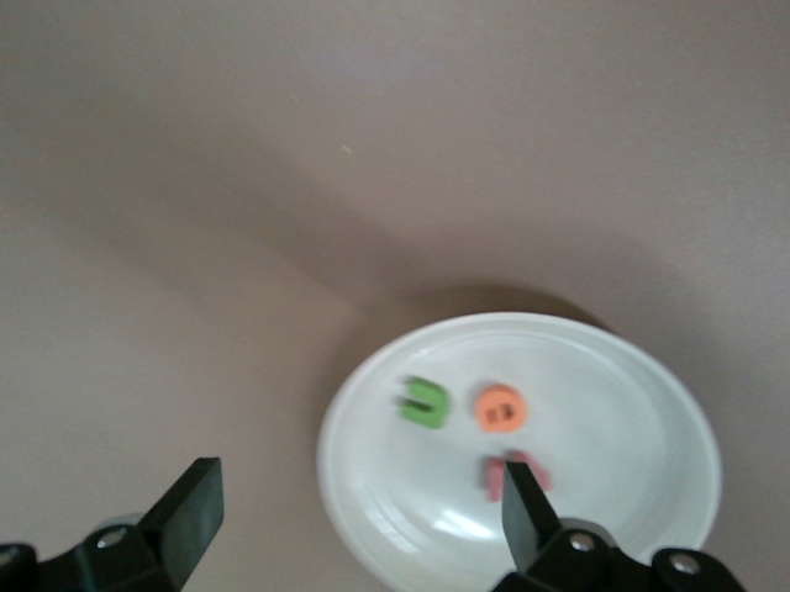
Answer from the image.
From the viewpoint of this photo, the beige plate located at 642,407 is twenty-three centimetres away.
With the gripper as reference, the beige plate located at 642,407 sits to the right.
